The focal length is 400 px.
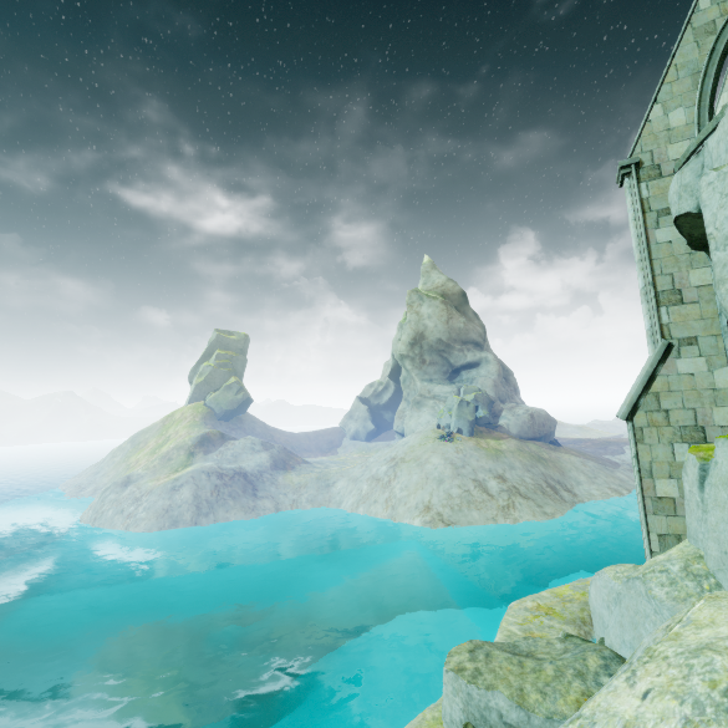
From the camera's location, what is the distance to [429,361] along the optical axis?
5549cm

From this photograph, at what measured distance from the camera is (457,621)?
775 inches

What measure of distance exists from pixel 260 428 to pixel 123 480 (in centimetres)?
2679

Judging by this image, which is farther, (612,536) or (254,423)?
(254,423)

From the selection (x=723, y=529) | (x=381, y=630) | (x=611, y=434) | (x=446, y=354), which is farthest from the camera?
(x=611, y=434)

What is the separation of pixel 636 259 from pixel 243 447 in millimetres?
46711

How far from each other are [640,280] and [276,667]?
85.9 ft

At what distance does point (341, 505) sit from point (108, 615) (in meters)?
20.1

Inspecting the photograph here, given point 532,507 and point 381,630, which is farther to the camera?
point 532,507

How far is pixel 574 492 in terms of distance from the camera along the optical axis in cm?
3901

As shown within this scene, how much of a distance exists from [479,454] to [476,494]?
5250mm

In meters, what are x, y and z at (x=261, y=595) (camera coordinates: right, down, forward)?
(-7.61, 17.28, 30.24)

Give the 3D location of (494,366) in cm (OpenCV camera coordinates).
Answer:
(1749, 28, 5306)

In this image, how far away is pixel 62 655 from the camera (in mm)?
25591

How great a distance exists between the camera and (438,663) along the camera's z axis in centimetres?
1655

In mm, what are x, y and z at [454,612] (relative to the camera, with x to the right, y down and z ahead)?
(4668, 12720, 20628)

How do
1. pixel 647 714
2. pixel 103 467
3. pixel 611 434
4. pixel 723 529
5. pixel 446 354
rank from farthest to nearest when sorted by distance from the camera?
1. pixel 611 434
2. pixel 103 467
3. pixel 446 354
4. pixel 723 529
5. pixel 647 714

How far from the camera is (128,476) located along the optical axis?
4390cm

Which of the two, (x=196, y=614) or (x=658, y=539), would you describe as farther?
(x=196, y=614)

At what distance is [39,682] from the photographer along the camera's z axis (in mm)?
24376

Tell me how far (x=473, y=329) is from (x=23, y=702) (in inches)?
2132

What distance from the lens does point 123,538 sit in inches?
1398

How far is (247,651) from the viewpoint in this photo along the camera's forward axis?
24707 mm
